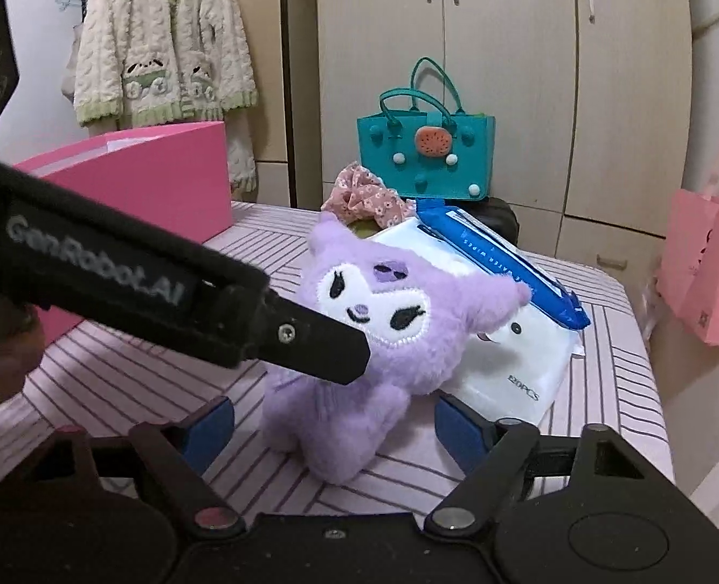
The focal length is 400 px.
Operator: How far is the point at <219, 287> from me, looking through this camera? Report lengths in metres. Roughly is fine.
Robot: 0.08 metres
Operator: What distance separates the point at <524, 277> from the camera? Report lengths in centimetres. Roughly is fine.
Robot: 23 centimetres
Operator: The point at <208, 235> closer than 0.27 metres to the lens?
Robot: no
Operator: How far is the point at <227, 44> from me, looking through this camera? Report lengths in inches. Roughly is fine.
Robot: 40 inches
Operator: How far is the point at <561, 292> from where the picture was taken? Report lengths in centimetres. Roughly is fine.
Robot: 24 centimetres
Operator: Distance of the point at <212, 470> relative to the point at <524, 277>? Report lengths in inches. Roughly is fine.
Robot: 8 inches
